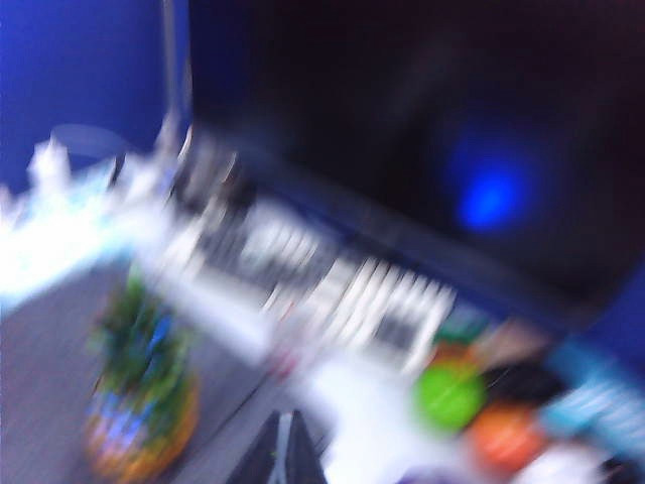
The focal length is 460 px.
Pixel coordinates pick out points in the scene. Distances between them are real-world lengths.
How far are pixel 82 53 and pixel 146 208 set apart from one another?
0.899ft

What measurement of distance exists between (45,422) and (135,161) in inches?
23.43

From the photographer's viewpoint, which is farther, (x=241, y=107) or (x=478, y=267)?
(x=241, y=107)

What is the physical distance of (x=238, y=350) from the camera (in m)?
0.60

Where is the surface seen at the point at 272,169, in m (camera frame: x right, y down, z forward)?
(-0.080, -0.102, 0.659)

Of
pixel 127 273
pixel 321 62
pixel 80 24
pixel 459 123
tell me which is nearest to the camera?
pixel 459 123

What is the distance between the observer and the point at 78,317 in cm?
59.8

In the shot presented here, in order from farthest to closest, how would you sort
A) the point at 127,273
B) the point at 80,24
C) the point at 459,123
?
the point at 80,24 > the point at 127,273 > the point at 459,123

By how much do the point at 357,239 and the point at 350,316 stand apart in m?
0.15

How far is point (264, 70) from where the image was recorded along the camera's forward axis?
58.7cm

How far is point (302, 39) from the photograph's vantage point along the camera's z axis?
0.54 metres

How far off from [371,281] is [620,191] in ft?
1.18

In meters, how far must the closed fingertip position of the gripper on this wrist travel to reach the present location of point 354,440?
0.51

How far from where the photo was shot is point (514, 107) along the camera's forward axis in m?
0.45

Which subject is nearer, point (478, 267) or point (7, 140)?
point (478, 267)

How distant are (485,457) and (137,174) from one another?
0.74m

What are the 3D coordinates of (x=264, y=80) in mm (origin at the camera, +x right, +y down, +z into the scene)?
(-83, -208, 595)

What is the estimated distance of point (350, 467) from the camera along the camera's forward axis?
21.00 inches

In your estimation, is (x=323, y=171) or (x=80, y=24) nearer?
(x=323, y=171)

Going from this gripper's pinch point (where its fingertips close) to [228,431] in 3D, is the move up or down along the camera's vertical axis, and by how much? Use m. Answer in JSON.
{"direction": "down", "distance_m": 0.177}

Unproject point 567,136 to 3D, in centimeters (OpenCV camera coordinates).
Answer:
(22.9, -9.9, 44.1)

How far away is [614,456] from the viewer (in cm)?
52.6

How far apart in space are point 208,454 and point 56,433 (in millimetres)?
158

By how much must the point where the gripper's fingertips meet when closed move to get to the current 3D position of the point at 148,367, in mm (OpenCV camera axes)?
(-144, 71, 295)

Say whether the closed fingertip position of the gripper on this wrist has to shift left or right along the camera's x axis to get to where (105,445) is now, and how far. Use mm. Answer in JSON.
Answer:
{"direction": "left", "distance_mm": 198}

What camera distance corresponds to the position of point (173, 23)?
0.85 m

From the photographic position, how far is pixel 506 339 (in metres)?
0.70
